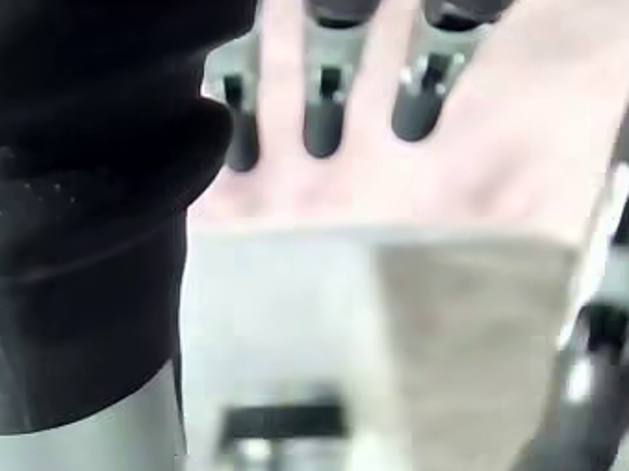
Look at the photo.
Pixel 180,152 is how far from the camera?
6.4 centimeters
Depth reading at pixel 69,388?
7.0 centimeters
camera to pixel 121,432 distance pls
8.0 centimeters
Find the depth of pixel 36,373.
6.6 centimeters
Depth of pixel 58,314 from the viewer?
6.2 centimeters
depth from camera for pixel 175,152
6.4 centimeters
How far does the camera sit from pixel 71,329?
6.5 centimeters
